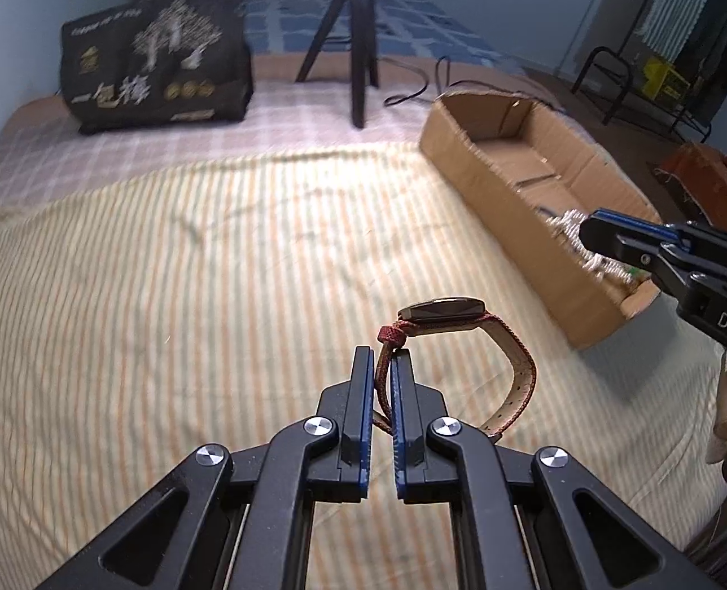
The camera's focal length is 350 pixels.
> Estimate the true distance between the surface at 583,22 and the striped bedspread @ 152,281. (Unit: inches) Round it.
Best guess: 93in.
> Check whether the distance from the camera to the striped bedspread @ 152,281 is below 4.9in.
nope
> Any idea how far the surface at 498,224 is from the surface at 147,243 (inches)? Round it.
Straight line: 11in.
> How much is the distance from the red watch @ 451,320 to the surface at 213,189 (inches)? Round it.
Close to 9in.
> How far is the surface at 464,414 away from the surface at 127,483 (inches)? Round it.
It's about 8in.
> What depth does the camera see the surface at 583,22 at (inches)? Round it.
Estimated at 49in.
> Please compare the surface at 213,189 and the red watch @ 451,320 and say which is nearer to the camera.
The red watch @ 451,320, I think.
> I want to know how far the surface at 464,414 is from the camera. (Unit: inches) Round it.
About 8in.
